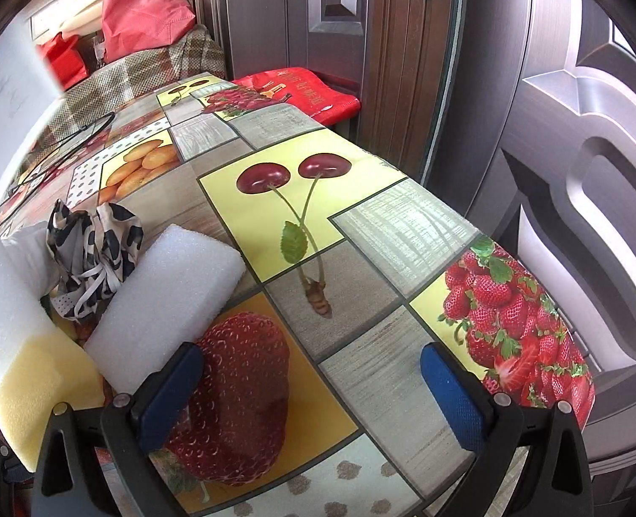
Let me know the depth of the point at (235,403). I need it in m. The depth is 0.095 m.
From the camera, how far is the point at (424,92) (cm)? The depth is 24.5 cm.
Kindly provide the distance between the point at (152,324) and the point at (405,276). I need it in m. 0.126 m
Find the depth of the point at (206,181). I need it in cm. Maybe 18.7 cm.
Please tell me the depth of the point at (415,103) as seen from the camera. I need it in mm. It's 263 mm away.
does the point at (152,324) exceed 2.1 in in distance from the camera yes
